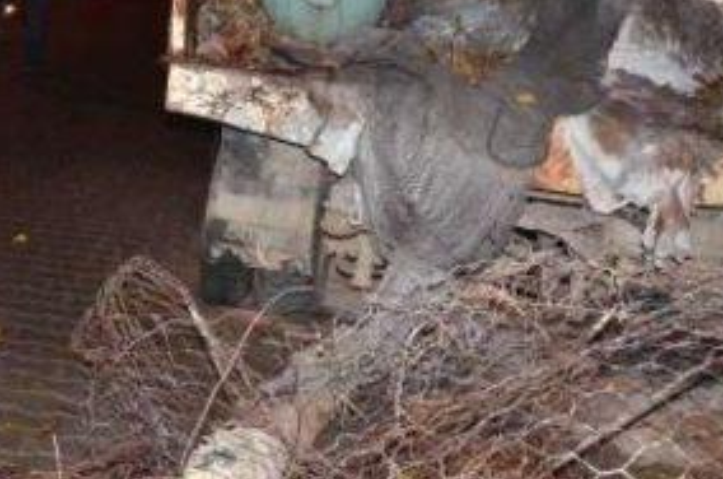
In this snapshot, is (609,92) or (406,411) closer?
(406,411)

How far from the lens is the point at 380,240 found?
5.20 m

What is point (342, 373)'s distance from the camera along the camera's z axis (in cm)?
403

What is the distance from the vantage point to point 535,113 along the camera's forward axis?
4.98 metres

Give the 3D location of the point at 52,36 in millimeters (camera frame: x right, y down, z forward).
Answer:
(-3338, -2184, 15024)

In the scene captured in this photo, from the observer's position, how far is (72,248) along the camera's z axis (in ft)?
23.2

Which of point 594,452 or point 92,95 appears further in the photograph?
point 92,95

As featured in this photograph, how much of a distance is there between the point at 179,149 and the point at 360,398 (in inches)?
231

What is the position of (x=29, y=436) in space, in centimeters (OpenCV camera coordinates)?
(-112, 67, 474)

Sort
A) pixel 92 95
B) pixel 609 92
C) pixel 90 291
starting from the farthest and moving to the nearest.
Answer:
pixel 92 95 > pixel 90 291 > pixel 609 92

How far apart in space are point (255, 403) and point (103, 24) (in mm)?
13455

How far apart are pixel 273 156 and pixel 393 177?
0.82 m

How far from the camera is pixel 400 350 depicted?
3.89 meters

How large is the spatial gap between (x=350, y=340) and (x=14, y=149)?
5597mm

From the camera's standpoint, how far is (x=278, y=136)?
17.1ft

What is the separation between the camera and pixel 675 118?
520 centimetres

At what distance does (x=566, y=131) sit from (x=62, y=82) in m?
7.72

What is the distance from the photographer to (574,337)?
3.95 metres

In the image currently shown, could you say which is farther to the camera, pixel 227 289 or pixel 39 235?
pixel 39 235

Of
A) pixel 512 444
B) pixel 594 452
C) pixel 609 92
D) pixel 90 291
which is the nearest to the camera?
pixel 512 444

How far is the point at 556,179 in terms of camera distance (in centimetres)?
511

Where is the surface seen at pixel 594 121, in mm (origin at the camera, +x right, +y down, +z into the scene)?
(801, -414, 5026)

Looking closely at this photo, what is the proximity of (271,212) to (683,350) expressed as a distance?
2.18 m
